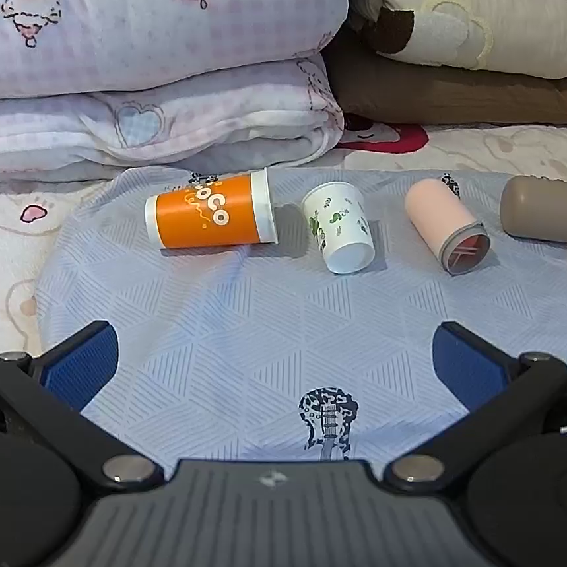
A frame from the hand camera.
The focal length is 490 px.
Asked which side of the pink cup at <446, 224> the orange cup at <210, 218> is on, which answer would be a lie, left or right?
Right
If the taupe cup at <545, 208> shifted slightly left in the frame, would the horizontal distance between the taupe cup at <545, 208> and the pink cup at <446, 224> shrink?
Yes
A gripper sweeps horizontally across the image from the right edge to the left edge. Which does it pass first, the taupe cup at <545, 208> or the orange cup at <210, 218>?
The taupe cup
